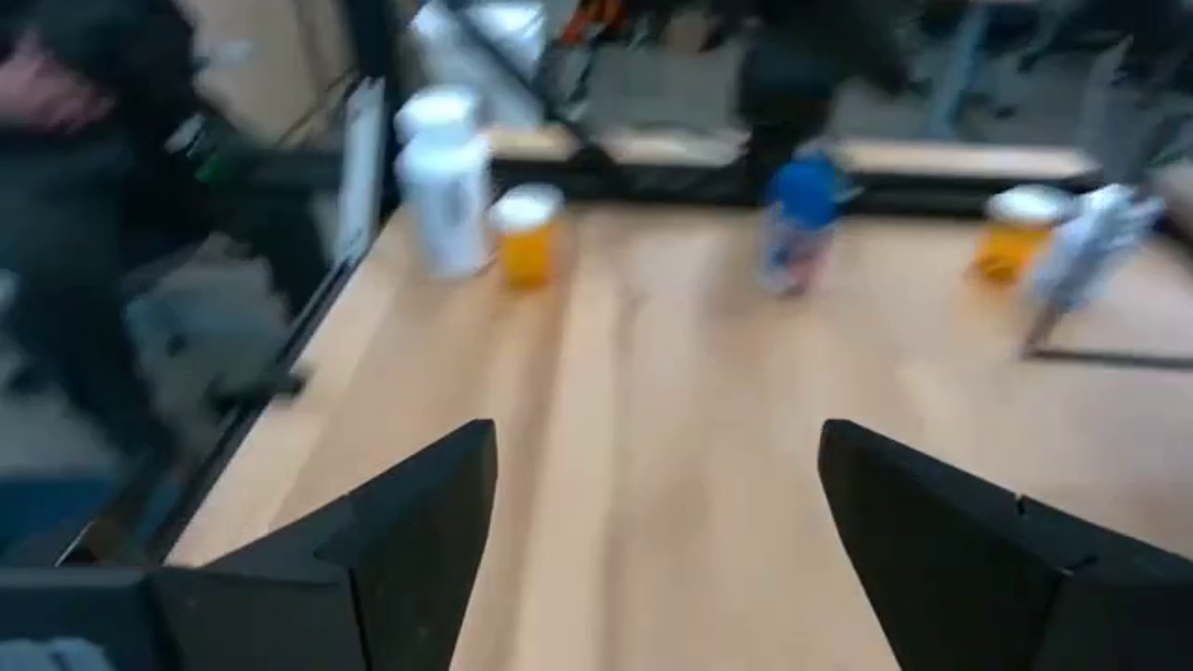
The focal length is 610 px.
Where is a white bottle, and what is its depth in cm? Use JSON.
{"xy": [440, 166], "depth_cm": 43.3}
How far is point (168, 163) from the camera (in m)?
0.588
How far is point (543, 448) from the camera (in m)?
0.359
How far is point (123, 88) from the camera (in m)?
0.540
